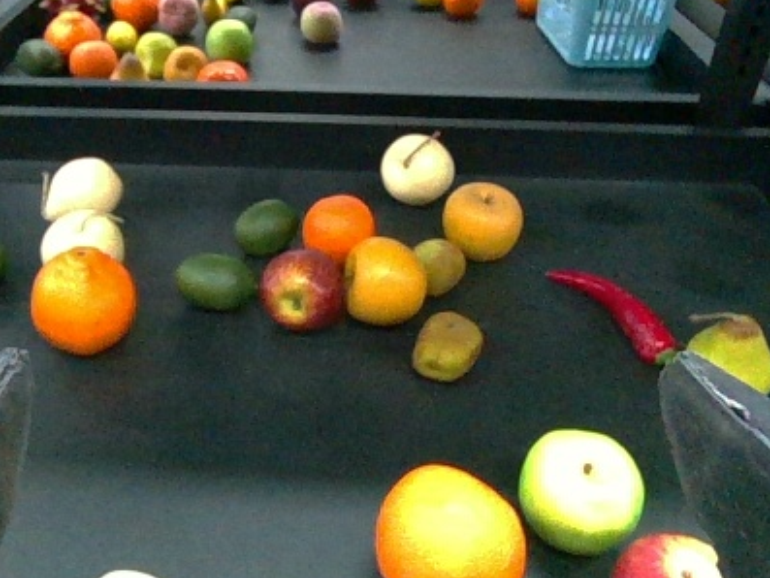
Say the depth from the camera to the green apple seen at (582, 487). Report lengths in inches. That's 20.8 inches.
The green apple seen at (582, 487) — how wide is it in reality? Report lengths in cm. I'd put it at 8.5 centimetres.
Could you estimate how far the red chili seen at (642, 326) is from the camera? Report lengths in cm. About 71.9 centimetres from the camera.
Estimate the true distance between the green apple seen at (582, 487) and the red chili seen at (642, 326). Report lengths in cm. Roughly 24.5 centimetres.
